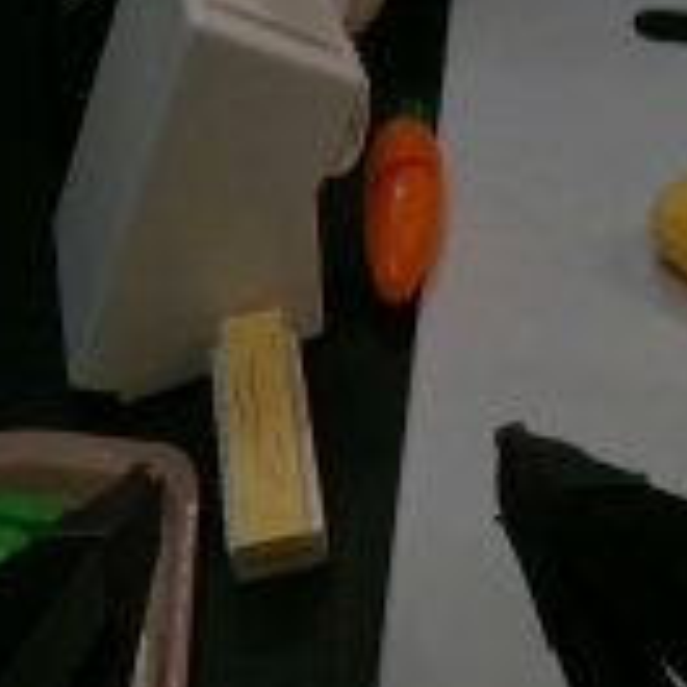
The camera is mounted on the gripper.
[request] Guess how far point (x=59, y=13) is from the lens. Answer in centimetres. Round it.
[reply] 38 centimetres.
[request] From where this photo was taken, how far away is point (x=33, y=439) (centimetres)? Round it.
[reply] 31 centimetres.
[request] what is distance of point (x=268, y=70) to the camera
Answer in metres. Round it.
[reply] 0.26 metres.
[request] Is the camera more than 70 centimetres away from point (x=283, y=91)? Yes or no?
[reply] No.
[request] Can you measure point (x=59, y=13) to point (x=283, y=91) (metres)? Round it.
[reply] 0.17 metres.
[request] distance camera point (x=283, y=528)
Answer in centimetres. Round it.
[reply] 28 centimetres.
